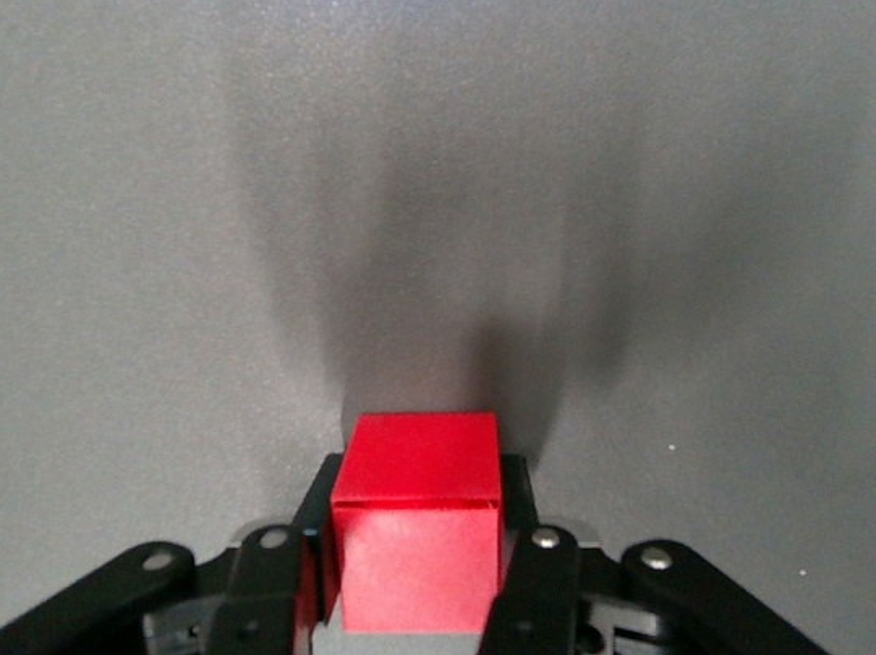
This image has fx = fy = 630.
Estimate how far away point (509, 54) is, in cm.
13.4
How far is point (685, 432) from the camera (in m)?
0.159
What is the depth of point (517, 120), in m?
0.138
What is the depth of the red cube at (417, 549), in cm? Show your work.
Real size ≈ 4.7 cm
Endpoints: (415, 415), (419, 632)
Size in pixels = √((419 − 415)² + (632 − 415)²) = 217 px
Depth = focal length × real size ÷ size in pixels = 630 × 4.7 ÷ 217 = 13.6 cm
